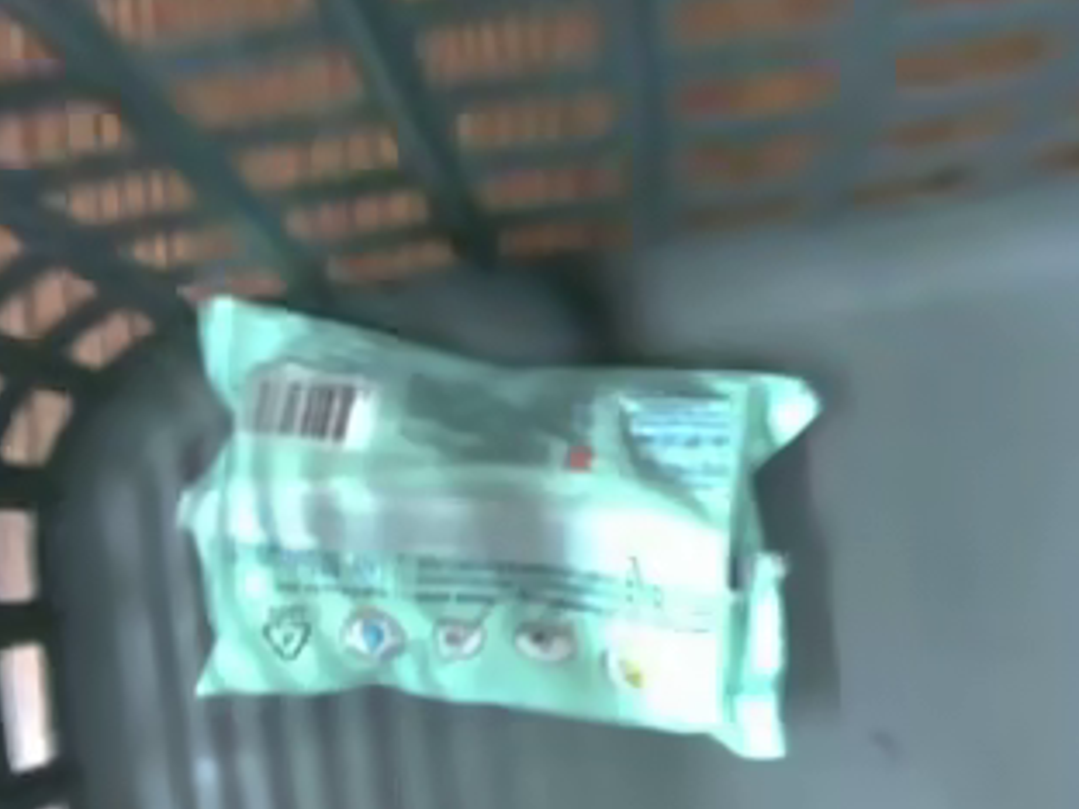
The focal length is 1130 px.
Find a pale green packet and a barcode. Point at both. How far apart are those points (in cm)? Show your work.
Pale green packet: at (475, 530), depth ≈ 22.4 cm
Barcode: at (309, 409), depth ≈ 22.9 cm
Difference across the image ≈ 4.3 cm
Depth difference = 22.9 - 22.4 = 0.5 cm
Total distance = √(difference across the image² + depth difference²) = √(4.3² + 0.5²) = 4.3 cm
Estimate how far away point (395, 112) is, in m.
0.179
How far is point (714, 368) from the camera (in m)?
0.255
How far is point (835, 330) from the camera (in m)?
0.254
